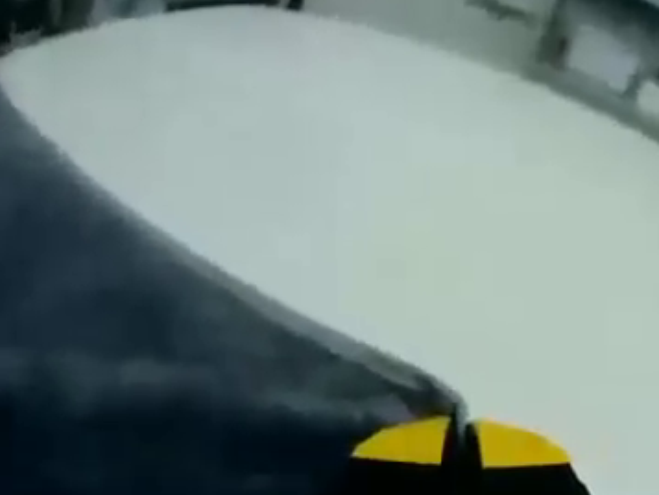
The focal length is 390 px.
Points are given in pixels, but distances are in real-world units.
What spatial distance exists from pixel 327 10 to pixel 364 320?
2936 millimetres

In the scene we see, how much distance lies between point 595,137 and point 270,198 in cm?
47.9

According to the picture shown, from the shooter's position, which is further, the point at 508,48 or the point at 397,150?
the point at 508,48

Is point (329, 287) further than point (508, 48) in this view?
No

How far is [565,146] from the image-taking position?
371 millimetres

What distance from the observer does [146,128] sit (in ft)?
0.868

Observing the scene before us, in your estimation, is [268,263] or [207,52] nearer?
[268,263]

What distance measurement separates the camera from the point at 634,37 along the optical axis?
1.531 m

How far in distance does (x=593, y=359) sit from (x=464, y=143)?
0.225 meters

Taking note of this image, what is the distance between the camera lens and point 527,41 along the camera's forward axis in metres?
1.924

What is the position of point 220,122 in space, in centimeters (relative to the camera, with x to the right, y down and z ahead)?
(-8.8, -9.2, 28.2)

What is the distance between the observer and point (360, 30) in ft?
2.681

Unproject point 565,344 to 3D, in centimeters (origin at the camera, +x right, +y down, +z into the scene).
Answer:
(10.1, 4.4, 14.6)

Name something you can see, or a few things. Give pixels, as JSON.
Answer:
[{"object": "towel", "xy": [58, 337]}]

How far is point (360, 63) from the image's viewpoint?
502mm

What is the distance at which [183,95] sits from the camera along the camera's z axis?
32.6cm

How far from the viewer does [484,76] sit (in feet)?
2.009

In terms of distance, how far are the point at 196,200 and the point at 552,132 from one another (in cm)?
41.4
